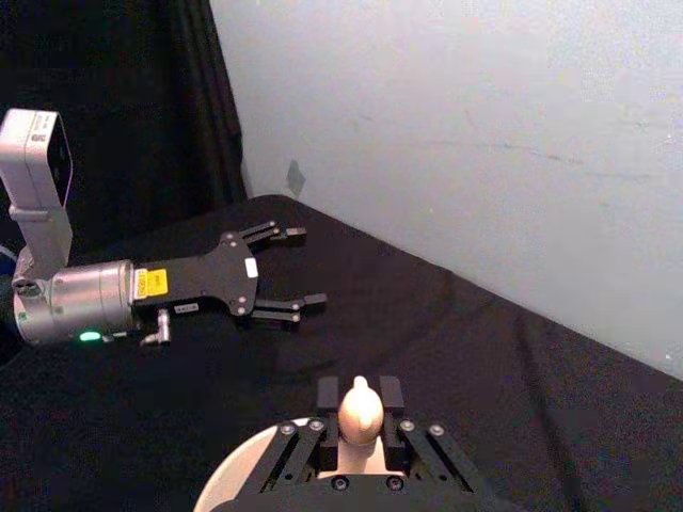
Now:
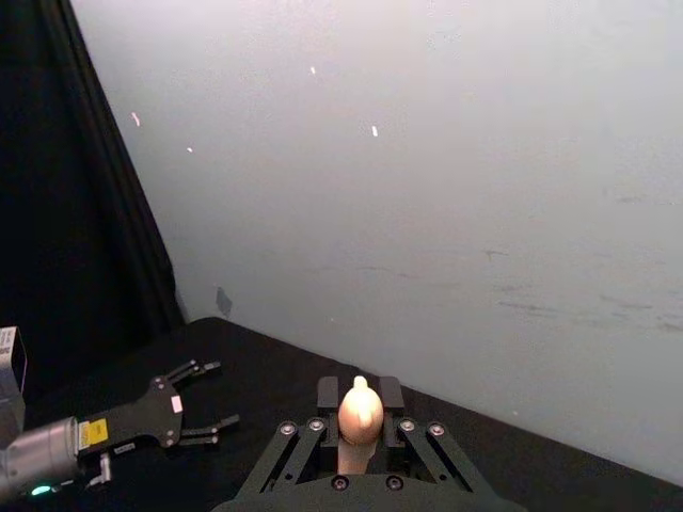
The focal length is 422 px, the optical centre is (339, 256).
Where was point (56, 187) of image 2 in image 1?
[122, 15]
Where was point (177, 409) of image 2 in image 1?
[252, 274]
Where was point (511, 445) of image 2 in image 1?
[666, 397]
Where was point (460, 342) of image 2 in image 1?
[618, 258]
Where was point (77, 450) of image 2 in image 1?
[132, 299]
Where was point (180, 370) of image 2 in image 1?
[257, 230]
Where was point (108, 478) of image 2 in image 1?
[166, 338]
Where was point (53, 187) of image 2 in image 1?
[120, 14]
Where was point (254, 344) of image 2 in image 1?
[327, 228]
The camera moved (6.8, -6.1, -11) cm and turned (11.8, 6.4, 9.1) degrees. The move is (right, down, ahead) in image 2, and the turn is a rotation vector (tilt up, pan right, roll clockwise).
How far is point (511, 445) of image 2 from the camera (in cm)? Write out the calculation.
In image 1: (666, 397)
Lens distortion: small
With the camera's turn undone = (666, 397) rotated by (-11.8, -6.4, -9.1) degrees = (642, 433)
Parallax in x = 642 - 511 = 131 px
Pixels from centre = 642 - 339 = 303 px
Depth = (focal length * move right - pixels from centre * move ahead) / parallax = (422 * 6.8 - 303 * (-11)) / 131 = (2869.6 - (-3333)) / 131 = 6202.6 / 131 = 47.3 cm
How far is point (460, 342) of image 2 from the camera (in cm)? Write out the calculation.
In image 1: (618, 258)
Lens distortion: small
With the camera's turn undone = (618, 258) rotated by (-11.8, -6.4, -9.1) degrees = (561, 304)
Parallax in x = 561 - 460 = 101 px
Pixels from centre = 561 - 339 = 222 px
Depth = (focal length * move right - pixels from centre * move ahead) / parallax = (422 * 6.8 - 222 * (-11)) / 101 = (2869.6 - (-2442)) / 101 = 5311.6 / 101 = 52.6 cm
